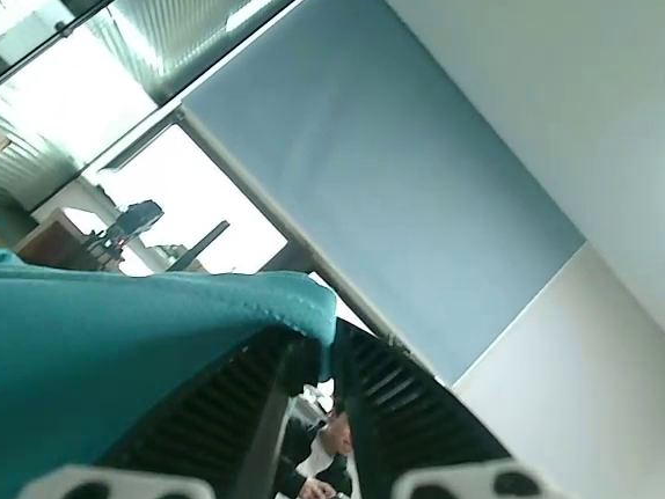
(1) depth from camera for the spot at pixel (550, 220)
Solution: It's about 2.5 m away.
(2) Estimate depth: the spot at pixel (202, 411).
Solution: Roughly 0.1 m.
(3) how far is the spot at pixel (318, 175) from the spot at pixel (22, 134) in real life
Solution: 1.1 m
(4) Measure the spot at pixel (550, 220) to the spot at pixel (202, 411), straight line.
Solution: About 2.6 m.
